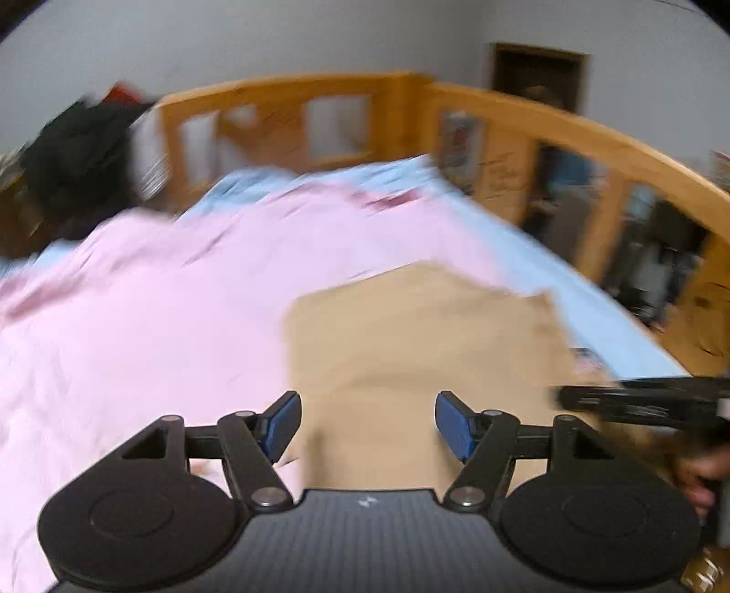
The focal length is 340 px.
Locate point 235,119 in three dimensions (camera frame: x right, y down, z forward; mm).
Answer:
(-405, -603, 858)

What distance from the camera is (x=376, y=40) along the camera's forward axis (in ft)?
5.866

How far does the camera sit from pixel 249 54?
1.521 metres

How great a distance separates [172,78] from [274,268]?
192.9 cm

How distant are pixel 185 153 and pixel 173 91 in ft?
5.174

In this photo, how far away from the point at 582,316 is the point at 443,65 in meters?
2.661

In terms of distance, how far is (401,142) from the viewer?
71.4 centimetres

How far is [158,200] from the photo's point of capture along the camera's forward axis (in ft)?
2.769

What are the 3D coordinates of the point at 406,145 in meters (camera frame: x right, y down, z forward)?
(0.091, -0.400, 0.721)

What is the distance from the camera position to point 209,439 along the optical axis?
91 millimetres

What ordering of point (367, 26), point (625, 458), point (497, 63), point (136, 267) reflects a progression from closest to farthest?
point (625, 458) → point (136, 267) → point (367, 26) → point (497, 63)

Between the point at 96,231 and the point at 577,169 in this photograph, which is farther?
the point at 577,169

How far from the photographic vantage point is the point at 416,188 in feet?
1.991

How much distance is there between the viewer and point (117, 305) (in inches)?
13.90

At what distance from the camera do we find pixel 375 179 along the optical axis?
662 mm

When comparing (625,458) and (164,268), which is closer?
(625,458)

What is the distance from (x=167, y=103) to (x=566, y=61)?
2552mm

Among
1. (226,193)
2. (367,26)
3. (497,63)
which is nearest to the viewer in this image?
(226,193)

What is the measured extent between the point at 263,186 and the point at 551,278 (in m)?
0.547

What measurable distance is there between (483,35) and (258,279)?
3.055 metres

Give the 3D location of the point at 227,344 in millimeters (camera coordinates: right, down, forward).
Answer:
(-142, 29, 324)

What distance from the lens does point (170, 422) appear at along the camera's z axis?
0.087 metres

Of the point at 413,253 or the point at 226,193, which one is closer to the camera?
the point at 413,253
